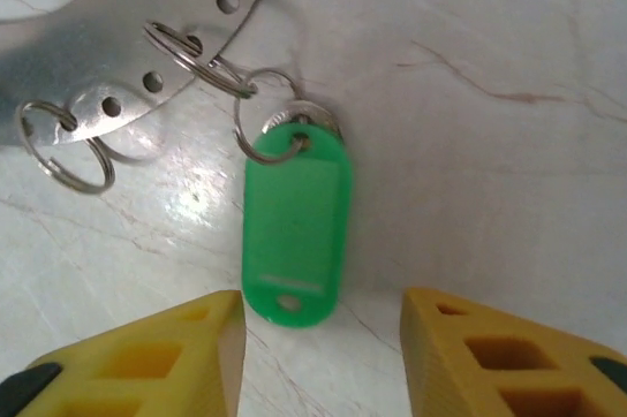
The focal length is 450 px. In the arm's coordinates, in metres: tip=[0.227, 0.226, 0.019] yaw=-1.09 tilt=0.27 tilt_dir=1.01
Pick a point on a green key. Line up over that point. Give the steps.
Green key: pixel (294, 225)
Spot straight below the gripper: (324, 298)
Offset right in the image ≈ -0.007 m
Offset up in the image ≈ 0.017 m
Image right, in the arm's axes = (cos(yaw), sin(yaw)) = (cos(-1.09), sin(-1.09)) = (0.462, -0.887)
Image up, in the arm's axes = (-sin(yaw), cos(yaw)) = (0.887, 0.462)
Move = offset right × image right + offset up × image up = -0.007 × (0.462, -0.887) + 0.017 × (0.887, 0.462) = (0.012, 0.014) m
New position = tip + move = (0.227, 0.226) + (0.012, 0.014) = (0.239, 0.240) m
Distance to move = √(0.012² + 0.014²) = 0.018 m
Lined up before the move (within 0.02 m)? 0.018 < 0.02, so yes
